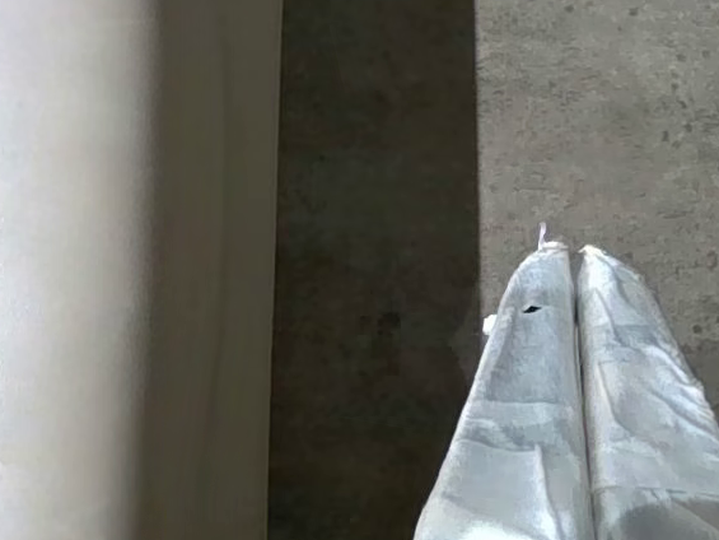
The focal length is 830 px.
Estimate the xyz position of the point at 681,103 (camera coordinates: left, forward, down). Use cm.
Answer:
(-26.6, 65.6, -13.8)

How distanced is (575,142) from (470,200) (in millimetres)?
100

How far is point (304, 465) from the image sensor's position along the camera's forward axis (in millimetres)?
625

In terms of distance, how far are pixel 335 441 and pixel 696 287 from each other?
0.307 m

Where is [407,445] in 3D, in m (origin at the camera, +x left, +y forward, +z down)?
(-0.038, 0.620, 0.133)

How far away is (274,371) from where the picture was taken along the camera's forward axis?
644 millimetres

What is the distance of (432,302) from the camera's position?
0.642 meters

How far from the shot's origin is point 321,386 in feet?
2.089

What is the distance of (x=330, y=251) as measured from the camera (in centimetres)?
65.9

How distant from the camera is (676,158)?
25.45 inches

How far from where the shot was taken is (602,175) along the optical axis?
651mm

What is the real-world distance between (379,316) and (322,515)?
0.155 m

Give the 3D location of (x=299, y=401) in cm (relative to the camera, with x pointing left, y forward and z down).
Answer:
(4.3, 63.6, 10.1)

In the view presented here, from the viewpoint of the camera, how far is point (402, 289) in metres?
0.647

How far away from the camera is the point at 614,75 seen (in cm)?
66.8

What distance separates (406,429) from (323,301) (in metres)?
0.118

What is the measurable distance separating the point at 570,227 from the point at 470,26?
0.623 feet

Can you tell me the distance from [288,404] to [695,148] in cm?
38.5
